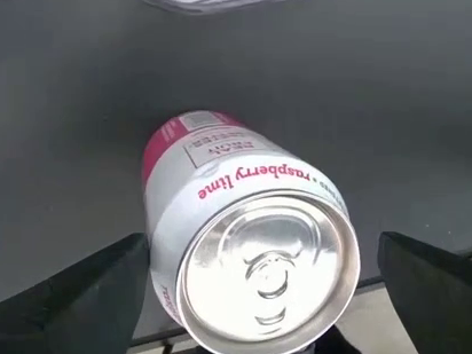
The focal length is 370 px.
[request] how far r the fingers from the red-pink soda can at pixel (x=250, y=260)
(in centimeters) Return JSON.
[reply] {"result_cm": 0.7}
